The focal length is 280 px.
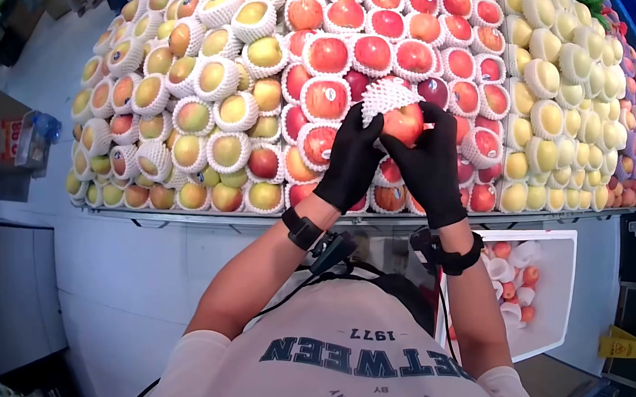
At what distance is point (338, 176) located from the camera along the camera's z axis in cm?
34.4

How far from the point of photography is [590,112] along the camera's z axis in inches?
17.82

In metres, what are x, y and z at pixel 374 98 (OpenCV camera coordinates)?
(0.073, -0.135, 0.349)

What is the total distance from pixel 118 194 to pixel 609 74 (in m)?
1.370

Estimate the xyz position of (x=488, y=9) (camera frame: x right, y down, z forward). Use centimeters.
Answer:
(39.3, -46.6, 45.6)

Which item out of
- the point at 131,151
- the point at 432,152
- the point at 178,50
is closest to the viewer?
the point at 432,152

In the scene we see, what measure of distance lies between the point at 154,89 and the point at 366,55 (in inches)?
16.16

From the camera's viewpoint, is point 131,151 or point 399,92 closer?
point 399,92

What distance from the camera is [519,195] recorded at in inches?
22.42

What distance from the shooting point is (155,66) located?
461 mm

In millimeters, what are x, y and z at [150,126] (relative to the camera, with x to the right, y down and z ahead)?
(-367, -151, 505)

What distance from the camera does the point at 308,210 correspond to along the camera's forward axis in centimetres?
35.4

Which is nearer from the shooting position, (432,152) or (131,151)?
(432,152)

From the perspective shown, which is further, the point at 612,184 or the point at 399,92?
the point at 612,184

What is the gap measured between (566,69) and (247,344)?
0.800 m

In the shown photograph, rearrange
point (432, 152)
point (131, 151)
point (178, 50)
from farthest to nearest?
1. point (131, 151)
2. point (178, 50)
3. point (432, 152)

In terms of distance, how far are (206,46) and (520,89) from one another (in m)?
0.709

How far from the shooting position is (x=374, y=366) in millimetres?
256

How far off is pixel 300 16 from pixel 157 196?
1.664 ft

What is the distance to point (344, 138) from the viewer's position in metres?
0.355

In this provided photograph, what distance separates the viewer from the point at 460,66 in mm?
519

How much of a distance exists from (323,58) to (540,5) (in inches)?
21.14

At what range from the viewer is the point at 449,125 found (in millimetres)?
320
